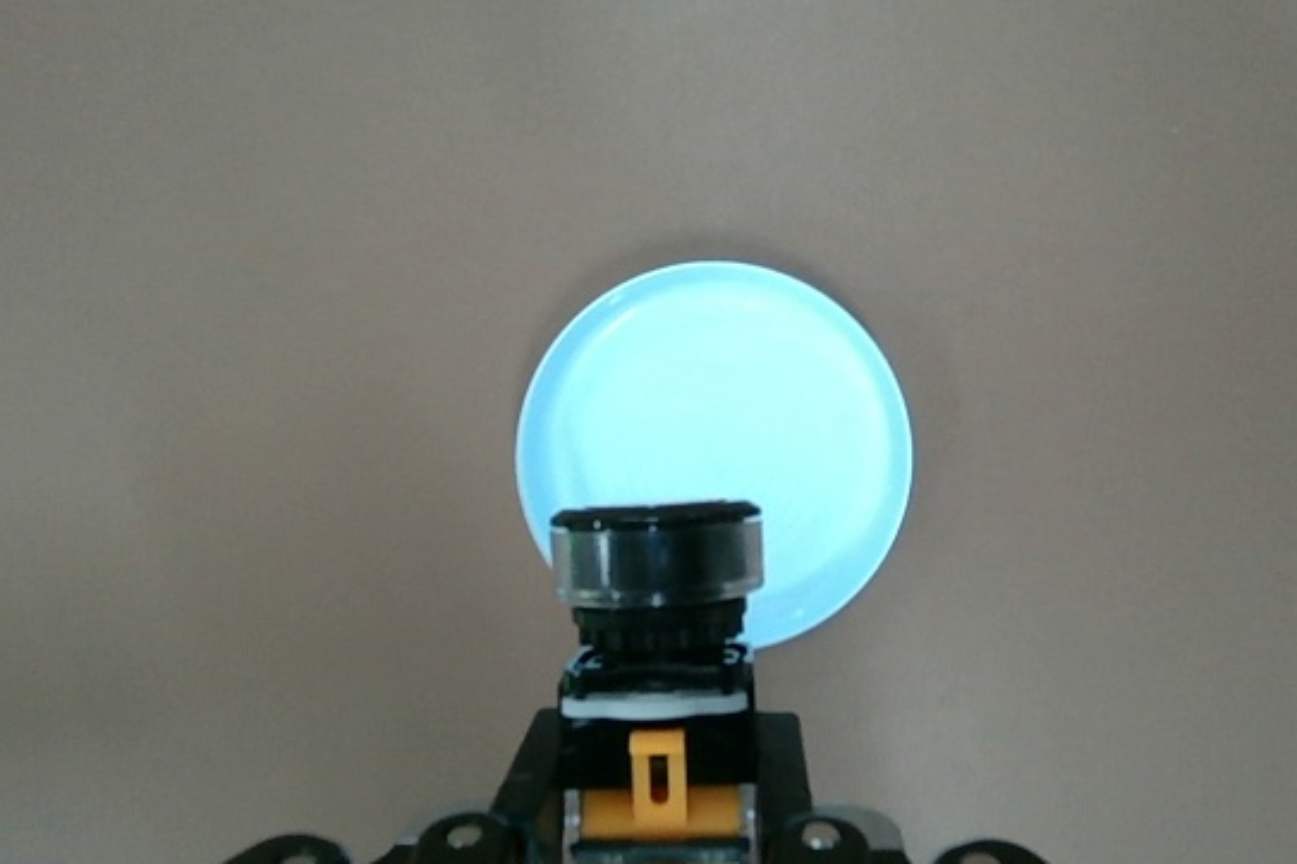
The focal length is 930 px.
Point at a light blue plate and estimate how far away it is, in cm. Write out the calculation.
Pixel: (711, 376)
Edges: (542, 363), (903, 516)
Apparent span = sqrt((903 - 542)^2 + (516 - 363)^2) = 392 px
True span ≈ 18.5 cm
Depth = focal length * true span / apparent span = 930 * 18.5 / 392 = 43.9 cm
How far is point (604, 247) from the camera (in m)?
0.441
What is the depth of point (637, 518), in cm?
14.8
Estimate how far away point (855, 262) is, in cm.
43.9
